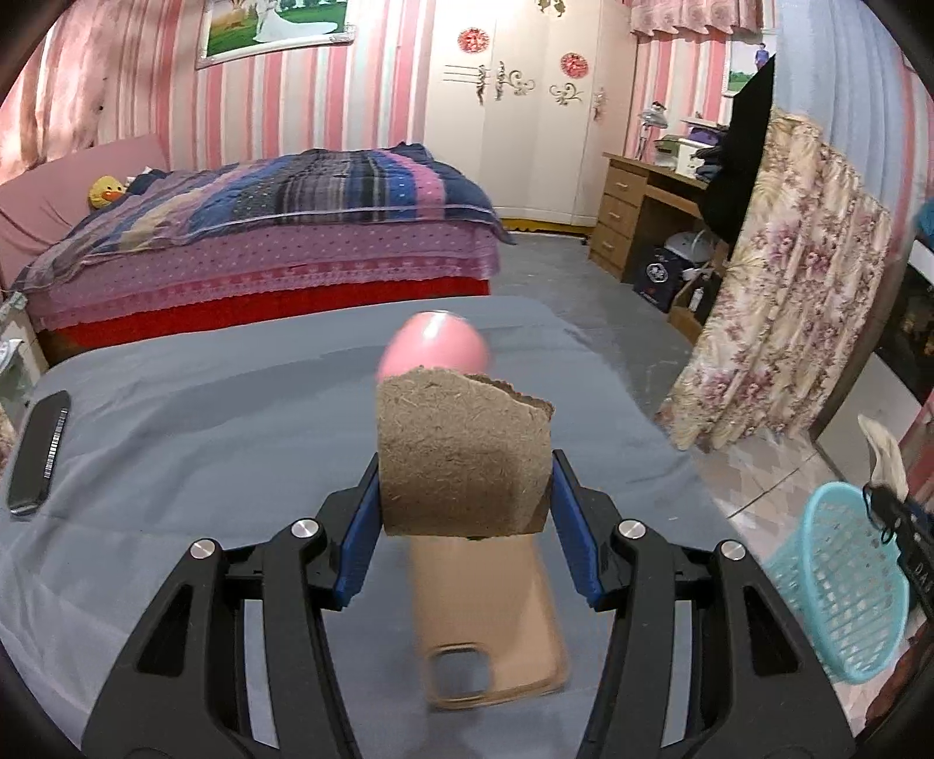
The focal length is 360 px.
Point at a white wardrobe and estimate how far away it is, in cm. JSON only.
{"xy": [533, 151], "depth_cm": 219.9}
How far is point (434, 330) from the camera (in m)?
0.257
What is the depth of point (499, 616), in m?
0.165
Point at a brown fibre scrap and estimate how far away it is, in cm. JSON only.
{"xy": [465, 446], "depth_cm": 10.6}
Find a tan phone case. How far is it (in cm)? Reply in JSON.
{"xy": [481, 599], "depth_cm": 17.3}
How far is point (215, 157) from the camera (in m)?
2.023
